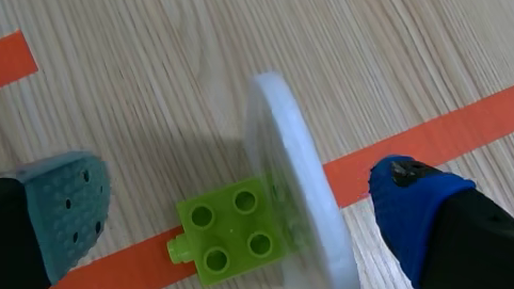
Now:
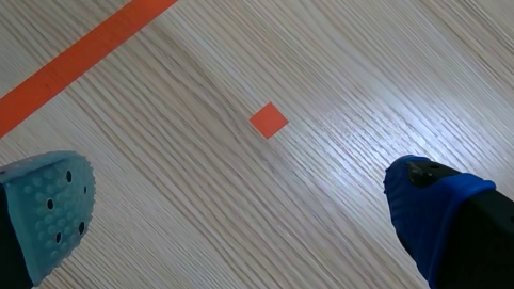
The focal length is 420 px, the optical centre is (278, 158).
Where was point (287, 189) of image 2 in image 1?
out of view
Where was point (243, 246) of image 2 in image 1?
out of view
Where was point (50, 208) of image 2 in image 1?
on the gripper
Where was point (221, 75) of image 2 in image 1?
out of view
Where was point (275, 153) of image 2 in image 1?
out of view
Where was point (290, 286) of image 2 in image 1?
out of view
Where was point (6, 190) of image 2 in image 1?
on the gripper
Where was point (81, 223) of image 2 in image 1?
on the gripper
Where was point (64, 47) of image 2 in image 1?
out of view
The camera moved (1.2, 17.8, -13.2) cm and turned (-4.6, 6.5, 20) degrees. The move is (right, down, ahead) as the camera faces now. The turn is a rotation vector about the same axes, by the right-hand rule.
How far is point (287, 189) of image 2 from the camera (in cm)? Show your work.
Match in image 1: out of view, so can't triangulate
Estimated depth ≈ 28.4 cm
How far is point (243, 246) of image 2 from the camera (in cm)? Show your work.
Match in image 1: out of view, so can't triangulate
Estimated depth ≈ 27.3 cm
